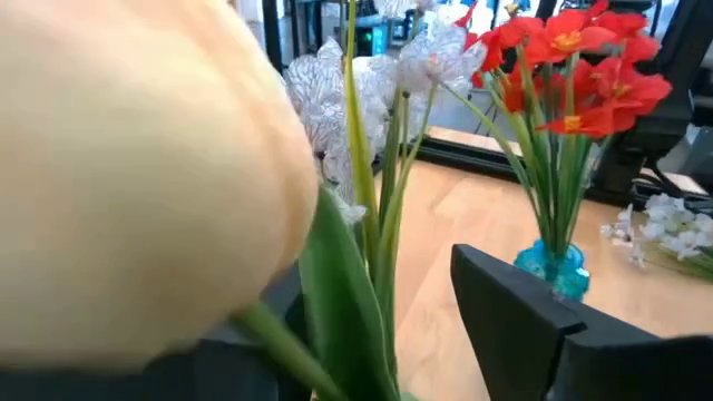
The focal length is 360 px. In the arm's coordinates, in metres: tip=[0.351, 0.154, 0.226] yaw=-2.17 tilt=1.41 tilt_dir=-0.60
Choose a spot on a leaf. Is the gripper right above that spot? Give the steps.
Leaf: pixel (332, 312)
Spot straight below the gripper: below the image
Gap right in the image: about -0.016 m
Gap up in the image: about -0.025 m (measured parallel to the ground, though from here the point appears above the landing spot)
Image right, in the arm's axes = (cos(yaw), sin(yaw)) = (cos(-2.17), sin(-2.17)) = (-0.564, -0.826)
Image up, in the arm's axes = (-sin(yaw), cos(yaw)) = (0.826, -0.564)
Move = gap right * image right + gap up * image up = -0.016 * (-0.564, -0.826) + (-0.025) * (0.826, -0.564) = (-0.012, 0.027) m
Goal = tip + move = (0.351, 0.154) + (-0.012, 0.027) = (0.339, 0.181) m
Distance to move = sqrt((-0.012)^2 + 0.027^2) = 0.030 m
Lined up (within 0.02 m)? 0.030 >= 0.02, so no
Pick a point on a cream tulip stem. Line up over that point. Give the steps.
Cream tulip stem: pixel (256, 319)
Spot straight below the gripper: below the image
Gap right in the image: about -0.026 m
Gap up in the image: about -0.043 m (measured parallel to the ground, though from here the point appears above the landing spot)
Image right, in the arm's axes = (cos(yaw), sin(yaw)) = (cos(-2.17), sin(-2.17)) = (-0.564, -0.826)
Image up, in the arm's axes = (-sin(yaw), cos(yaw)) = (0.826, -0.564)
Move = gap right * image right + gap up * image up = -0.026 * (-0.564, -0.826) + (-0.043) * (0.826, -0.564) = (-0.021, 0.046) m
Goal = tip + move = (0.351, 0.154) + (-0.021, 0.046) = (0.330, 0.200) m
Distance to move = sqrt((-0.021)^2 + 0.046^2) = 0.051 m
Lined up already (within 0.02 m)? 0.051 >= 0.02, so no
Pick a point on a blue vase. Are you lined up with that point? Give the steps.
Blue vase: pixel (565, 273)
Spot straight below the gripper: below the image
Gap right in the image: about 0.142 m
Gap up in the image: about 0.120 m
Image right, in the arm's axes = (cos(yaw), sin(yaw)) = (cos(-2.17), sin(-2.17)) = (-0.564, -0.826)
Image up, in the arm's axes = (-sin(yaw), cos(yaw)) = (0.826, -0.564)
Move = gap right * image right + gap up * image up = 0.142 * (-0.564, -0.826) + 0.120 * (0.826, -0.564) = (0.019, -0.185) m
Goal = tip + move = (0.351, 0.154) + (0.019, -0.185) = (0.370, -0.031) m
Distance to move = sqrt(0.019^2 + (-0.185)^2) = 0.186 m
Lined up (within 0.02 m)? 0.186 >= 0.02, so no
